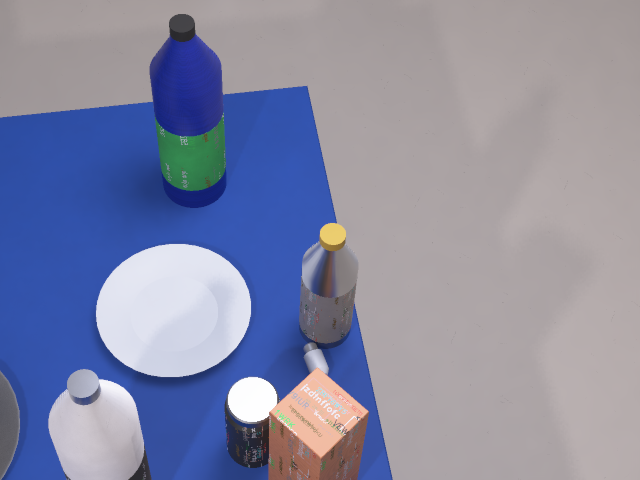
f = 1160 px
In this image, the depth of pixel (199, 248) is roughly 1.53 meters.
Relative to the camera, the jar at (249, 420) sits at a depth of 1.28 meters.
The bottle at (97, 431) sits 1.12 meters from the camera.
Looking at pixel (369, 327) and pixel (319, 310), what sits nearer the lens is pixel (319, 310).
The depth of the plug at (315, 358) is 1.44 meters.
Relative to the camera, pixel (223, 352) sits at a depth of 1.45 meters.
Between pixel (115, 63) and pixel (217, 254), the more distant from the lens is pixel (115, 63).
